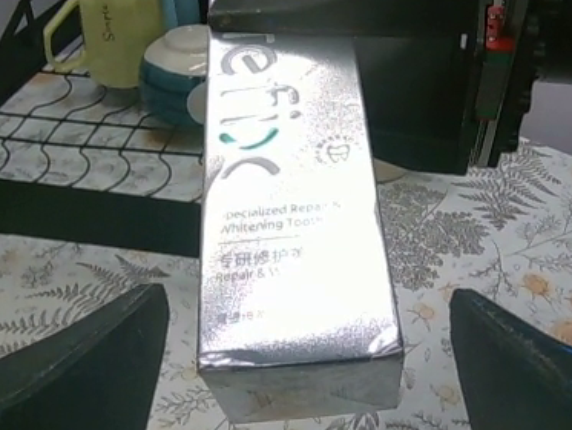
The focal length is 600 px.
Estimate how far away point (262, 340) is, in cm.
12.4
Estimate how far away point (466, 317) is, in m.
0.137
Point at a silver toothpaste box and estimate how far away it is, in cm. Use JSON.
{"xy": [299, 329], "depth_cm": 12.5}
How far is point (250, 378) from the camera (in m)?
0.125
